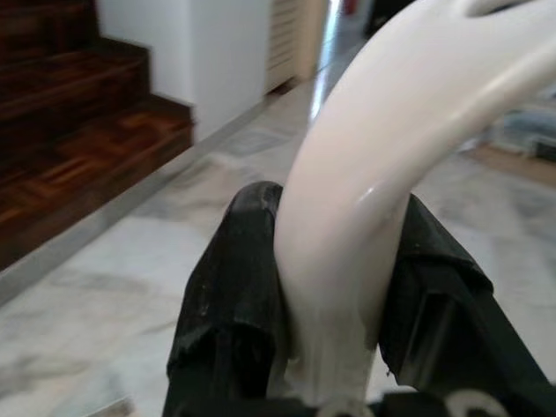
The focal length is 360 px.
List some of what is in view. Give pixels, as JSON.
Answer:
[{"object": "dustpan handle", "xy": [393, 164]}]

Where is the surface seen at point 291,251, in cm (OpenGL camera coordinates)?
(0.2, -0.7, -6.1)

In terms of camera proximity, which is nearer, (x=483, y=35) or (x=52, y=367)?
(x=483, y=35)

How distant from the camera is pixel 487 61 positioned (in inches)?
2.57

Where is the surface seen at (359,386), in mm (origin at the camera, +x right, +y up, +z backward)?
(18, -39, -80)

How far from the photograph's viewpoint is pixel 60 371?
0.806 meters

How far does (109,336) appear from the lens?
2.821 ft

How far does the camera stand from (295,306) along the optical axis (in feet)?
0.208

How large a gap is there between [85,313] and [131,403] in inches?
10.15

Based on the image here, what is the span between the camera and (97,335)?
0.860m

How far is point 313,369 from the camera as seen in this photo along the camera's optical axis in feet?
0.234

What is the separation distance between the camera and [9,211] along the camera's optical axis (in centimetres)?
86.7

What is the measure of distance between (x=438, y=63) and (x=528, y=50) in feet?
0.048

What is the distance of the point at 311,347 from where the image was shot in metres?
0.068

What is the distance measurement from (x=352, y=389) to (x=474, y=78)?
6.8 centimetres

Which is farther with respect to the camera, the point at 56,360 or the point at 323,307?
the point at 56,360

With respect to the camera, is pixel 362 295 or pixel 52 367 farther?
pixel 52 367
